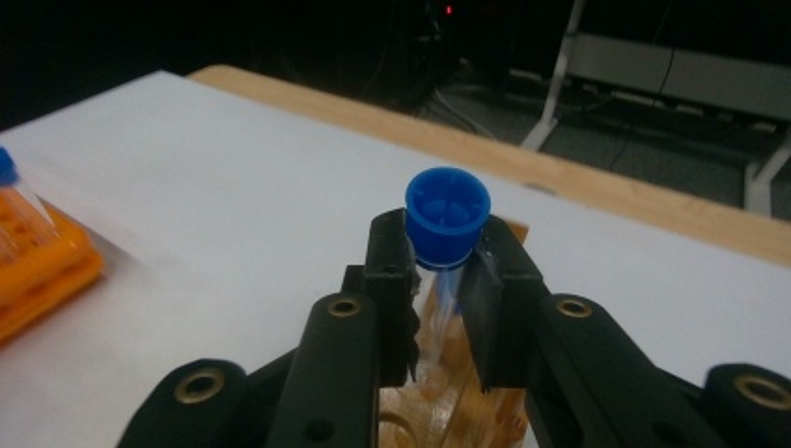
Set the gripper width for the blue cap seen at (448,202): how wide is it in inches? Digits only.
0.5

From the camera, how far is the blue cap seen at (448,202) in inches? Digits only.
2.9

